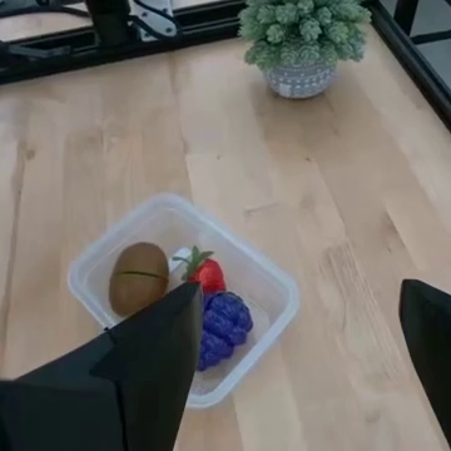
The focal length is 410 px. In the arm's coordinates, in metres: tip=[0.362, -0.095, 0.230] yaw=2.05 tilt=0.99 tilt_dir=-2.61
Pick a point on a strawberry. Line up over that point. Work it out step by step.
Strawberry: pixel (204, 271)
Where the gripper would land: (299, 439)
Offset right in the image ≈ -0.075 m
Offset up in the image ≈ 0.126 m
Image right, in the arm's axes = (cos(yaw), sin(yaw)) = (cos(2.05), sin(2.05)) = (-0.461, 0.887)
Image up, in the arm's axes = (-sin(yaw), cos(yaw)) = (-0.887, -0.461)
Move = offset right × image right + offset up × image up = -0.075 × (-0.461, 0.887) + 0.126 × (-0.887, -0.461) = (-0.077, -0.125) m
Target = tip + move = (0.362, -0.095) + (-0.077, -0.125) = (0.285, -0.220) m
Distance to move = √((-0.077)² + (-0.125)²) = 0.147 m
Lined up to begin with (within 0.02 m)? 0.147 ≥ 0.02, so no
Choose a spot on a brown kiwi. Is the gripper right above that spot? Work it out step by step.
Brown kiwi: pixel (140, 273)
Where the gripper would land: (299, 439)
Offset right in the image ≈ -0.124 m
Offset up in the image ≈ 0.115 m
Image right, in the arm's axes = (cos(yaw), sin(yaw)) = (cos(2.05), sin(2.05)) = (-0.461, 0.887)
Image up, in the arm's axes = (-sin(yaw), cos(yaw)) = (-0.887, -0.461)
Move = offset right × image right + offset up × image up = -0.124 × (-0.461, 0.887) + 0.115 × (-0.887, -0.461) = (-0.045, -0.163) m
Target = tip + move = (0.362, -0.095) + (-0.045, -0.163) = (0.317, -0.258) m
Distance to move = √((-0.045)² + (-0.163)²) = 0.169 m
Lined up (within 0.02 m)? 0.169 ≥ 0.02, so no
